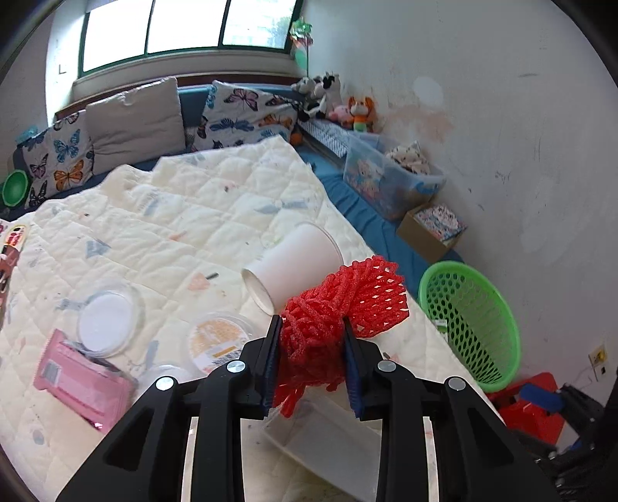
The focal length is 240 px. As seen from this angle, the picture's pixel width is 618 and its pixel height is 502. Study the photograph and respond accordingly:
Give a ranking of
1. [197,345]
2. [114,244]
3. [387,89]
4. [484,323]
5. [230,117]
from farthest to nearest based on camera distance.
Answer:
[230,117] > [387,89] > [484,323] > [114,244] > [197,345]

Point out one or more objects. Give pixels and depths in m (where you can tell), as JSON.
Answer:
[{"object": "quilt", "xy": [174, 231], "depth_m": 0.287}, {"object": "pink wrapper", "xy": [78, 380]}, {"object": "white paper cup", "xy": [293, 263], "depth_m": 0.215}, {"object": "orange label", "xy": [219, 340], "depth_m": 0.178}, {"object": "clear round lid", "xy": [110, 318]}, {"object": "clear plastic box", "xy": [324, 436]}]

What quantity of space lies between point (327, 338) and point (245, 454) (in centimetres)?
14.2

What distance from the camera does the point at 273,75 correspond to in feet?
4.72

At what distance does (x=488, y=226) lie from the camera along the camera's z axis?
2.576 ft

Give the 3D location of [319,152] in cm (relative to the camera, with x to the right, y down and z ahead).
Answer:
(6.8, -67.2, 134.8)

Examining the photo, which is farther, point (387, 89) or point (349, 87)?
point (349, 87)

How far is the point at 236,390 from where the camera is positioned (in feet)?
0.23

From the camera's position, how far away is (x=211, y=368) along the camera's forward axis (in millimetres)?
152

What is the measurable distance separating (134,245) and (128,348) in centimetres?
14.6

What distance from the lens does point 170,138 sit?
3.448 ft

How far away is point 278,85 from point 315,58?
40.5 centimetres

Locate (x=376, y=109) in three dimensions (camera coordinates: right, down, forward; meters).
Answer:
(0.395, -0.888, 1.138)

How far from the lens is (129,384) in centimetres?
14.3

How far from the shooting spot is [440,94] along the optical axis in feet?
2.53

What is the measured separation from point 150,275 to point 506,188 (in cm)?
110.8

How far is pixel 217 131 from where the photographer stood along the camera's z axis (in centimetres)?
115.4

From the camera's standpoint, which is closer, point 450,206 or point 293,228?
point 293,228
